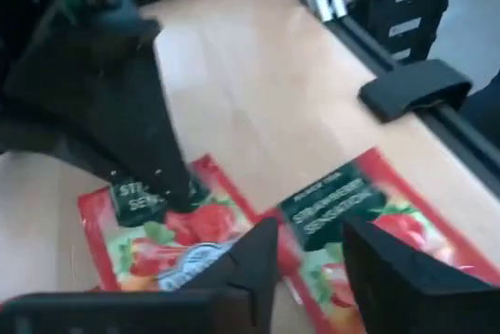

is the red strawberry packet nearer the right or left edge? left
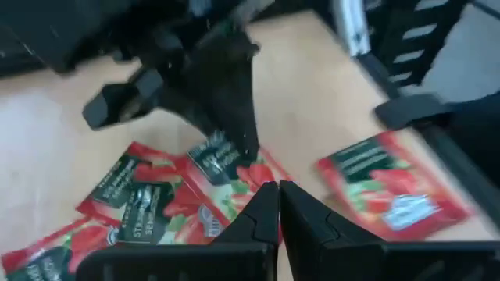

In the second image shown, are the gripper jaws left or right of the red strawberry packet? left
